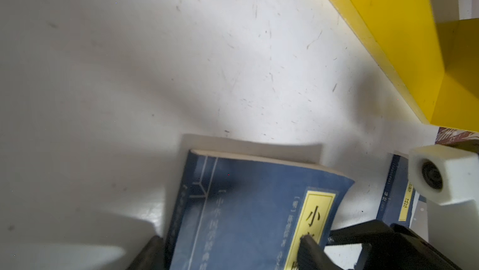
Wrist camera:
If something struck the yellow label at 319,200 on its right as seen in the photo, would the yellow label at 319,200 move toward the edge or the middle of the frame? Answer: the middle
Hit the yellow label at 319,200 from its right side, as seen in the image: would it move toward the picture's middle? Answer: yes
